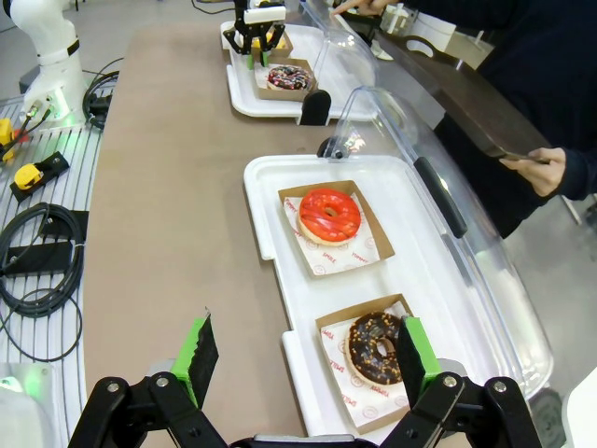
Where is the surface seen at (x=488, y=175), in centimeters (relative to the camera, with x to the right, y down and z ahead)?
(38.3, -11.5, 60.3)

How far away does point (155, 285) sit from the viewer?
0.398 m

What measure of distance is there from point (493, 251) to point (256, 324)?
282 mm

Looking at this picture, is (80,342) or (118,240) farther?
(80,342)

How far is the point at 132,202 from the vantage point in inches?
18.02

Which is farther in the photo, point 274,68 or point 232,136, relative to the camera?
point 274,68

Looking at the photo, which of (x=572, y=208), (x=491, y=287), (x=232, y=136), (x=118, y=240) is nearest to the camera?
(x=491, y=287)

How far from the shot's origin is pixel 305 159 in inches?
21.23

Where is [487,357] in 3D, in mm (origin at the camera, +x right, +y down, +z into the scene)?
(280, 187, 422)

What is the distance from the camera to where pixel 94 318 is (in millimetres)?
353

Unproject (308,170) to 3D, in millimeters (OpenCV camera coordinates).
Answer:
(15, -99, 538)

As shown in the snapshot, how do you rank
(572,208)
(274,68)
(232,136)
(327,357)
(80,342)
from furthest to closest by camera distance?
(572,208) > (274,68) > (232,136) > (80,342) > (327,357)

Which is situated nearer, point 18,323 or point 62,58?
point 18,323

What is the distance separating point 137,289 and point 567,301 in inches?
96.17

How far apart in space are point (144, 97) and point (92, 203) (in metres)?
0.276

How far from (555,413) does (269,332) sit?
1290 millimetres

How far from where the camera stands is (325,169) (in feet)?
1.794

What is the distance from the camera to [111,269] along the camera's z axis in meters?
0.394

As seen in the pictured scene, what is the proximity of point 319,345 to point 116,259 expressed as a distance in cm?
28.6

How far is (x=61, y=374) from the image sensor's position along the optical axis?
412 millimetres

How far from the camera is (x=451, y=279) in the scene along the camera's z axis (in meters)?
0.487

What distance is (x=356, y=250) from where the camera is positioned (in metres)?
0.480

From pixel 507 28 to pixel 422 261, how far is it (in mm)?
523
